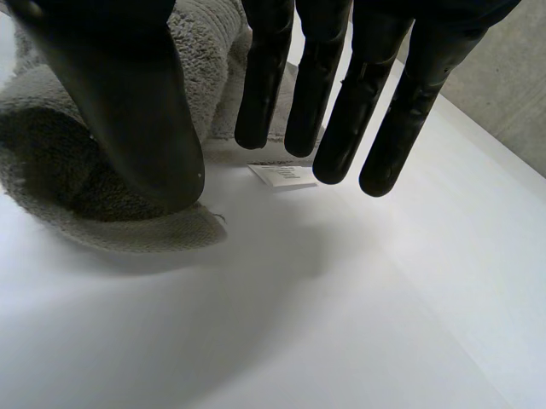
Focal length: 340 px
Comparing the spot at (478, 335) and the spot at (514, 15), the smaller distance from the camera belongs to the spot at (478, 335).
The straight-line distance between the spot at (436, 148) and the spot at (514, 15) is 37.0 cm.
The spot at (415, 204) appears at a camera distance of 29.2 cm.
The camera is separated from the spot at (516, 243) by 31.8 cm.
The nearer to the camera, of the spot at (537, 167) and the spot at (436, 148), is the spot at (436, 148).
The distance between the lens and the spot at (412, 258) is 23.9 cm.
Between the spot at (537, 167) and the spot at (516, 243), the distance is 36.0 cm.
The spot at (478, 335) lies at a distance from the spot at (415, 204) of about 11.6 cm.
